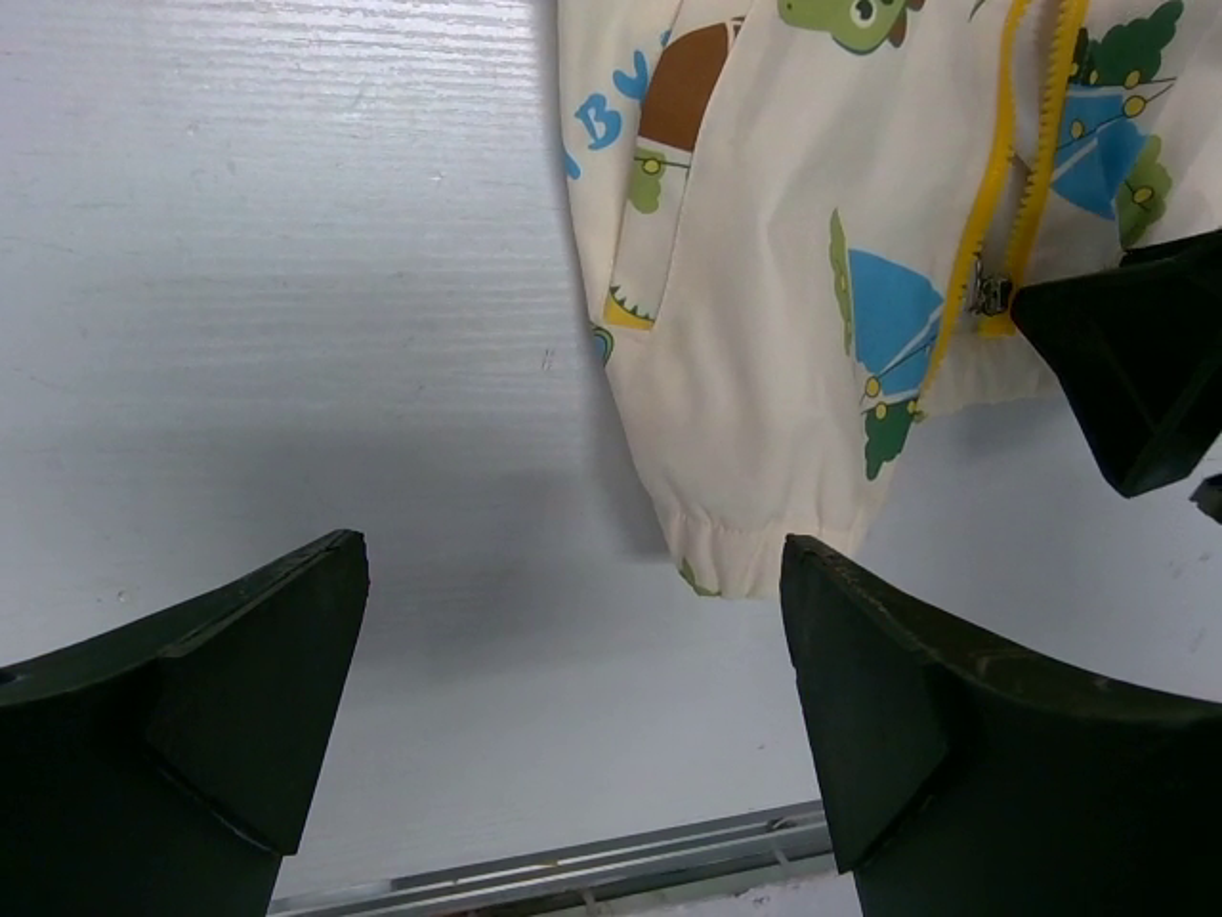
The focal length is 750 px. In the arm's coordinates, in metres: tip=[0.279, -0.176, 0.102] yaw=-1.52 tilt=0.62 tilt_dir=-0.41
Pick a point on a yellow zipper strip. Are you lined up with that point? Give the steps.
Yellow zipper strip: at (1062, 65)
Spot straight below the gripper: (492, 427)
Offset right in the image: about 0.177 m
Offset up in the image: about 0.105 m
Image right, in the arm's axes = (cos(yaw), sin(yaw)) = (cos(-1.52), sin(-1.52)) = (0.051, -0.999)
Image up, in the arm's axes = (-sin(yaw), cos(yaw)) = (0.999, 0.051)
Move = offset right * image right + offset up * image up = 0.177 * (0.051, -0.999) + 0.105 * (0.999, 0.051) = (0.114, -0.171) m
New position = tip + move = (0.279, -0.176) + (0.114, -0.171) = (0.393, -0.347) m
Distance to move = sqrt(0.114^2 + (-0.171)^2) = 0.206 m
Lined up (within 0.02 m)? 0.206 >= 0.02, so no
